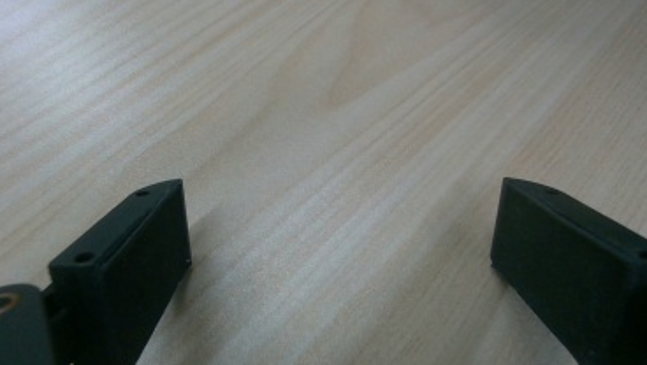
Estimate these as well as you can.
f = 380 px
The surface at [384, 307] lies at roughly 101 mm from the camera.
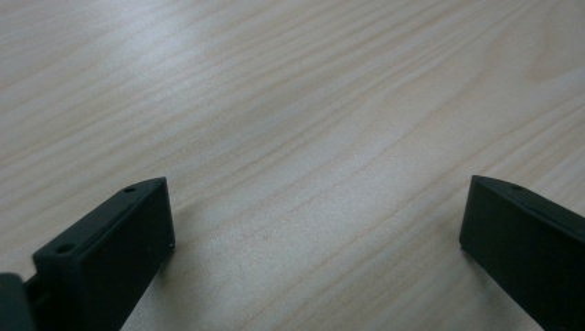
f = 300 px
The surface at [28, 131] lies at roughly 118 mm from the camera.
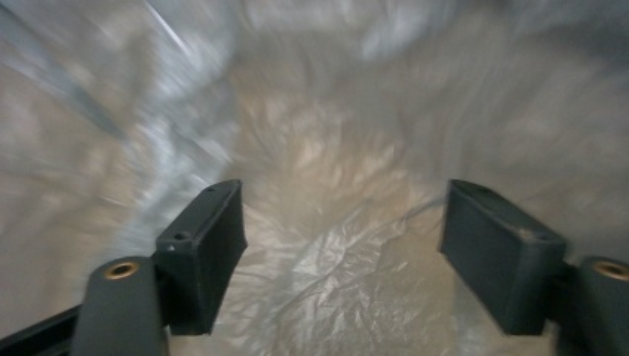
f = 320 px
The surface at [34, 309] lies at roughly 270 mm from the camera.
